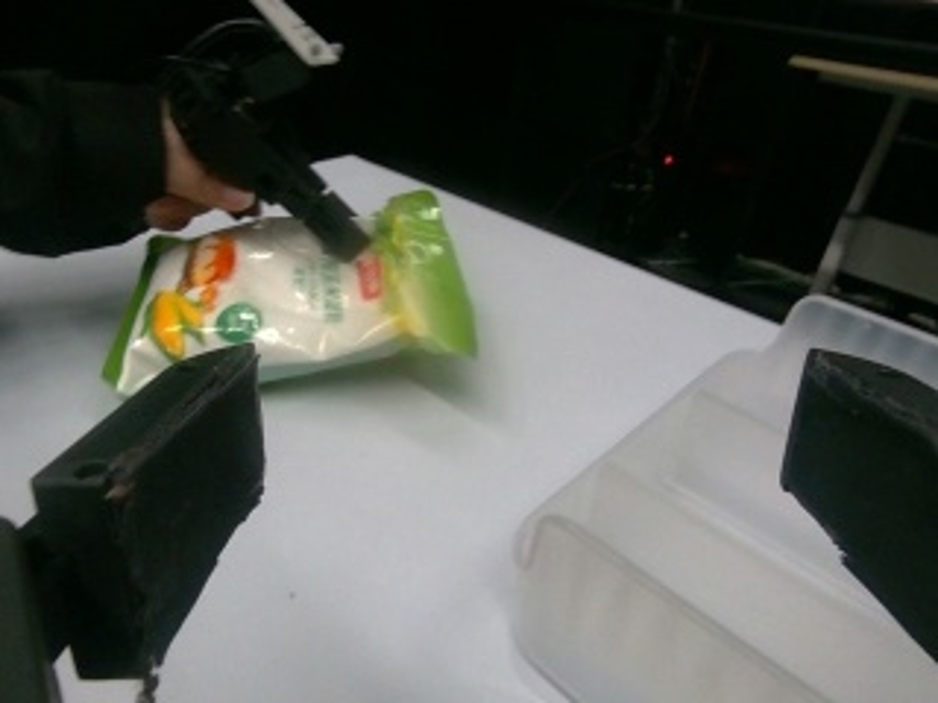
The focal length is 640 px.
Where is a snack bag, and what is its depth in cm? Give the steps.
Position in the image: (238, 285)
Edge pixels: (128, 311), (457, 272)
Size in pixels = √((457 - 128)² + (311 - 272)²) = 331 px
True size ≈ 19.2 cm
Distance = focal length × true size / size in pixels = 640 × 19.2 / 331 = 37.1 cm
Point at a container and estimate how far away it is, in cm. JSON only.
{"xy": [681, 625], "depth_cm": 17.0}
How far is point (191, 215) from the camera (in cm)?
38.3
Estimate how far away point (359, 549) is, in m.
0.284
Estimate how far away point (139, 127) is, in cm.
33.9
